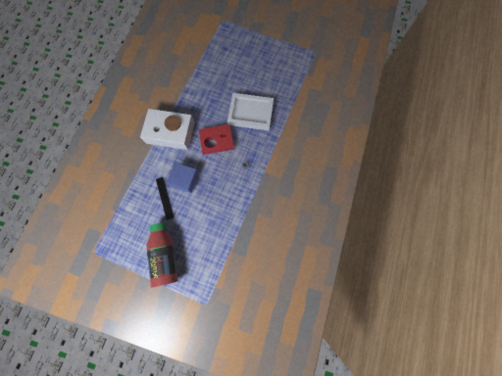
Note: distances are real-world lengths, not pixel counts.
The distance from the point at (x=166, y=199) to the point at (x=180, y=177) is 5.8 cm.
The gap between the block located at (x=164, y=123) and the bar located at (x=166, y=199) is 6.9 cm.
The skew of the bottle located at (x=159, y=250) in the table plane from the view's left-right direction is 78 degrees.
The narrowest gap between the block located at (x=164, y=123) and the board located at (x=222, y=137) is 1.7 cm.
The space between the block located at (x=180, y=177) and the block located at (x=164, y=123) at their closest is 4.1 cm.
